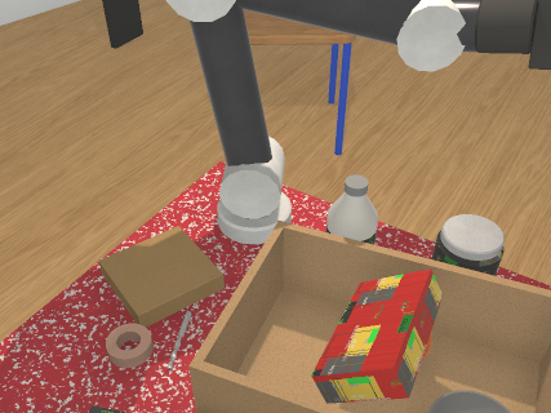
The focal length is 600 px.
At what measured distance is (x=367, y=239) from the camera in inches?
31.59

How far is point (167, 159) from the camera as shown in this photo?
225.1 cm

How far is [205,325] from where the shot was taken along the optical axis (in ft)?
2.700

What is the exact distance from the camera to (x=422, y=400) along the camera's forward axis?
0.728m

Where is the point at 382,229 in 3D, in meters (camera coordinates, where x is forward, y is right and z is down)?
(0.984, 0.174, 0.038)

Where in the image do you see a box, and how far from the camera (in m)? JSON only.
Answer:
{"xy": [161, 276], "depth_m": 0.855}

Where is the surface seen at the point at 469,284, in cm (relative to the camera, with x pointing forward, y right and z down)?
(74.1, 23.8, 9.7)

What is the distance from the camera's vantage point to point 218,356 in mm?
675

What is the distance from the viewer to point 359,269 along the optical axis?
2.609 feet

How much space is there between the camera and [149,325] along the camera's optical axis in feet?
2.694

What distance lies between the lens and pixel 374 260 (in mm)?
775
